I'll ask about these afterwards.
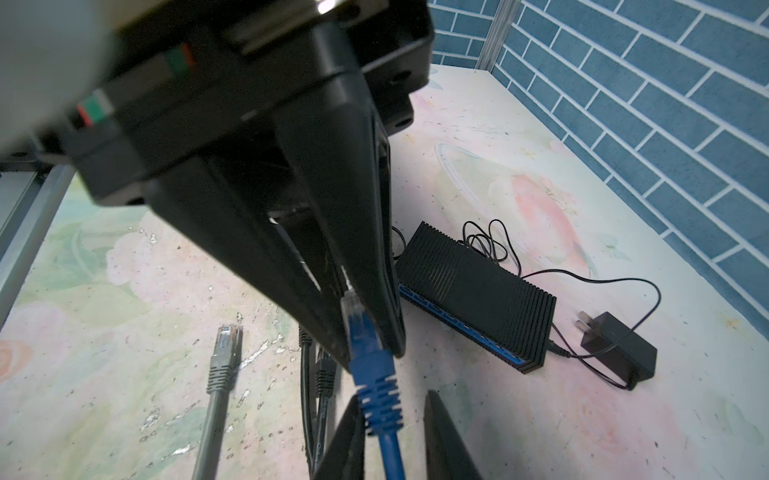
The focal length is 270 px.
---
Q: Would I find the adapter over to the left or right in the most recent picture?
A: right
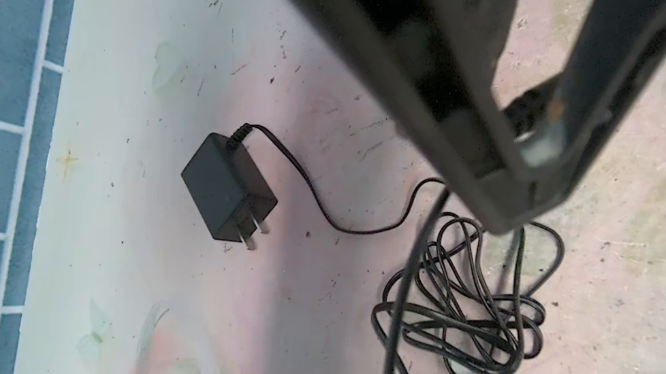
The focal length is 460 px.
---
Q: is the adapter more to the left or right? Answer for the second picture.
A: left
